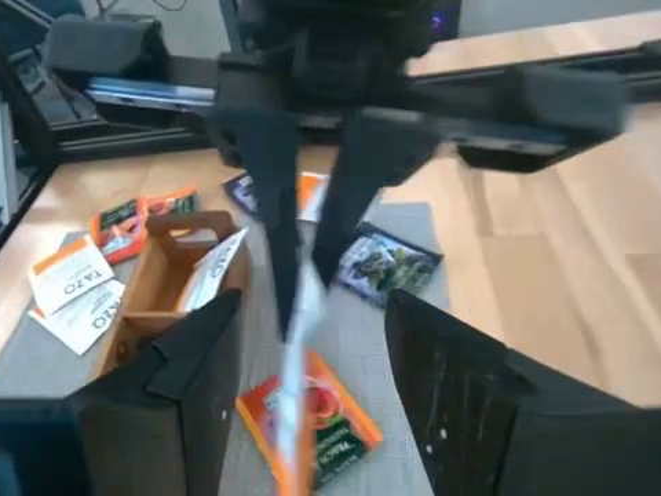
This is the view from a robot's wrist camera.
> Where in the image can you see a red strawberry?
This photo doesn't show any red strawberry.
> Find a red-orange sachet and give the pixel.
329,423
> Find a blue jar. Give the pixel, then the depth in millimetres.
I'd need a view that shows the blue jar, and this one doesn't.
